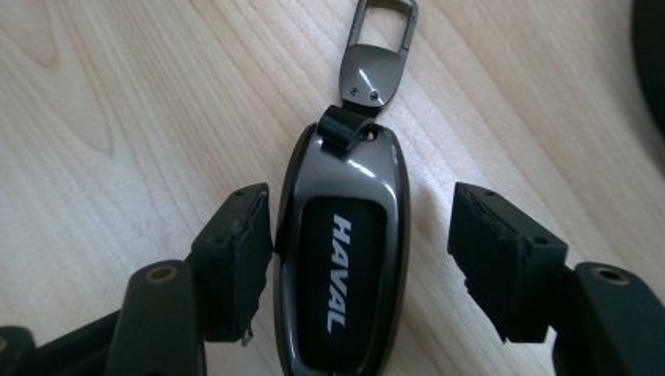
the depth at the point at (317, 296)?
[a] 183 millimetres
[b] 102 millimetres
[b]
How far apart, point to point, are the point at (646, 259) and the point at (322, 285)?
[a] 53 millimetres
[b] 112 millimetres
[b]
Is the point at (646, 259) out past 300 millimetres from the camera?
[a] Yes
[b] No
[b]
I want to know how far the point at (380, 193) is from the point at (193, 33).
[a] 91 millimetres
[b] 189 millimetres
[a]
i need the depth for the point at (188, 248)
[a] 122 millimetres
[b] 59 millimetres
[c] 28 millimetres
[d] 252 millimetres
[a]
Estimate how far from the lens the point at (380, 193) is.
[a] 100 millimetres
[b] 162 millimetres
[a]
